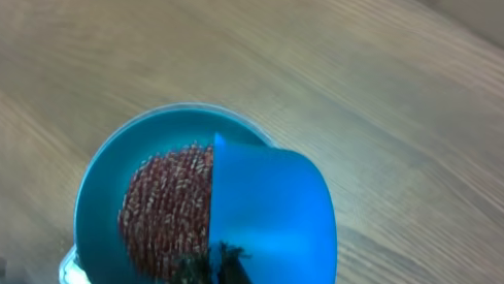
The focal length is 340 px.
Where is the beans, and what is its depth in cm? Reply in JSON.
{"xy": [166, 210], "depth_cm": 29.0}
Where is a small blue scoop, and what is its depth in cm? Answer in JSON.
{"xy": [278, 224], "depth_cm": 9.9}
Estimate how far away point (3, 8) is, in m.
0.40
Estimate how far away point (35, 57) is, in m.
0.39
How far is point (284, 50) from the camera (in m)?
0.38
